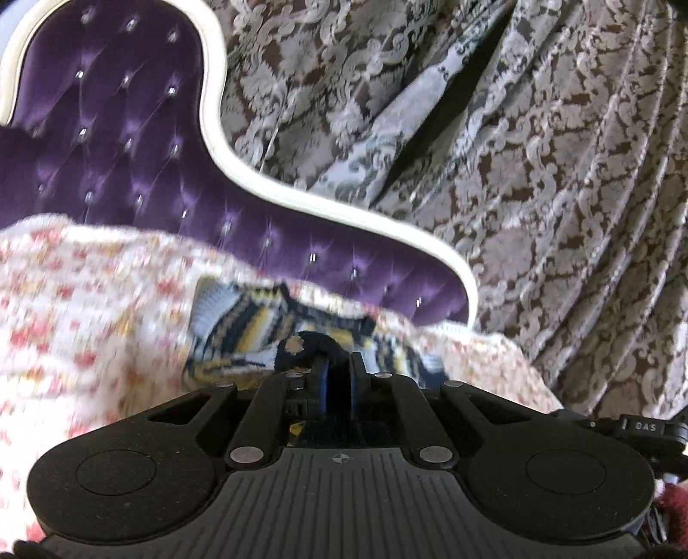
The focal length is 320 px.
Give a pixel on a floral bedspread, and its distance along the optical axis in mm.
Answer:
(86, 310), 272 mm

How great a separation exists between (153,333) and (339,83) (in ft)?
1.786

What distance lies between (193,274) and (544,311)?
35.19 inches

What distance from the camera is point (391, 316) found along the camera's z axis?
68.3 cm

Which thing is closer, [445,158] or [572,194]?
[445,158]

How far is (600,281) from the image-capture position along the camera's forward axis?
2.264 ft

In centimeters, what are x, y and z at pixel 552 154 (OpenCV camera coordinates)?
(51.8, -32.6, 61.5)

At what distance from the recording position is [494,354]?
76.5 centimetres

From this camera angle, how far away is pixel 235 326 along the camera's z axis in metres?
0.376

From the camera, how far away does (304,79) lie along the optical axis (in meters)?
0.579

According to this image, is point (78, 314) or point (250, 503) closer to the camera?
point (250, 503)

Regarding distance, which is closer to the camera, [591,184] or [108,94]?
[108,94]

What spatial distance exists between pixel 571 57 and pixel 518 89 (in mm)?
218

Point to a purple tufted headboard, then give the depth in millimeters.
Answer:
(129, 142), 442 millimeters

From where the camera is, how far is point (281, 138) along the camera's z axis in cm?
64.4

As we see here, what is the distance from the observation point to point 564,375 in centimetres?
77.6

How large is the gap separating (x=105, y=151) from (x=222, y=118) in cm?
24.1

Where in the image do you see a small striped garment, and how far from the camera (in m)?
(250, 327), 0.391 m

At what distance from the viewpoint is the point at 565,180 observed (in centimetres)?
62.3

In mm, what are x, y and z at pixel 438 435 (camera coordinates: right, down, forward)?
(23, 34, 66)
